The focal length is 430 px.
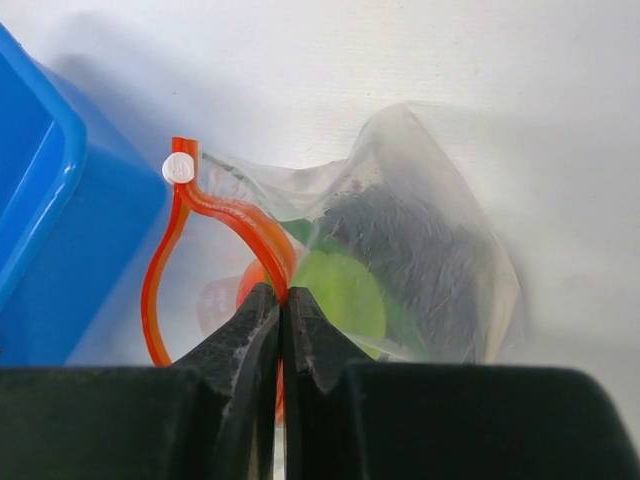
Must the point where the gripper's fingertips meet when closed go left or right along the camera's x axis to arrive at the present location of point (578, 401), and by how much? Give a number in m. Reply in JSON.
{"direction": "right", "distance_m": 0.033}

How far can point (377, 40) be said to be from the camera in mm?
396

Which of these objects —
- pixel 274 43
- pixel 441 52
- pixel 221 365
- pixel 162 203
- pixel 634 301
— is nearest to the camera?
pixel 221 365

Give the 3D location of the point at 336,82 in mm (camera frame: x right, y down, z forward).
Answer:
(15, -148, 406)

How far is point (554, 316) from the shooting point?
1.127 ft

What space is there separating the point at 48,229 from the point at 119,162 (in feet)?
0.283

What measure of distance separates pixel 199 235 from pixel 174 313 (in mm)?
89

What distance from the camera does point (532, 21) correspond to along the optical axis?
0.356 metres

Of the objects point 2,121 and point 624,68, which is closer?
point 624,68

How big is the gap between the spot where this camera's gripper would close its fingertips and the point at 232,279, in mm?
293

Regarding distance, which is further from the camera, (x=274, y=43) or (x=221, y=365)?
(x=274, y=43)

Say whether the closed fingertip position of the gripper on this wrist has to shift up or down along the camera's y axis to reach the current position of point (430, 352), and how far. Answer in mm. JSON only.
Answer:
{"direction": "down", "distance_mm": 74}

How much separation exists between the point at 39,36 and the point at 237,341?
635mm

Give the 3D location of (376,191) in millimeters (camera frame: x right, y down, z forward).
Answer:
(49, -43, 382)

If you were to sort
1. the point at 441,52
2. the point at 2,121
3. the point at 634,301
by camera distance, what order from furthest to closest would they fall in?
the point at 2,121
the point at 441,52
the point at 634,301

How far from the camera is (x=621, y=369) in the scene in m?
0.329

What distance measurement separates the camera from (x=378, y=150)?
0.385 m

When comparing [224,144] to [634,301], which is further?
[224,144]

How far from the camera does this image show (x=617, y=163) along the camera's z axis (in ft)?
1.099

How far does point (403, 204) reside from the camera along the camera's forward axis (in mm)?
374

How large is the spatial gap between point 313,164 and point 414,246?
12.2cm

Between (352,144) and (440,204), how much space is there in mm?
97

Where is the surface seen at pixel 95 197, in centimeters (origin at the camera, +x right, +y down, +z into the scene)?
(-20.3, -3.9, 37.5)

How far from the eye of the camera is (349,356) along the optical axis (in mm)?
86

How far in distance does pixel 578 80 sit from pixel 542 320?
18.8 cm

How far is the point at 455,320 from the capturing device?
1.169 feet

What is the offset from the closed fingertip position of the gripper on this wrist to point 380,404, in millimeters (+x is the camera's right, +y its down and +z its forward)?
(19, -4, -112)
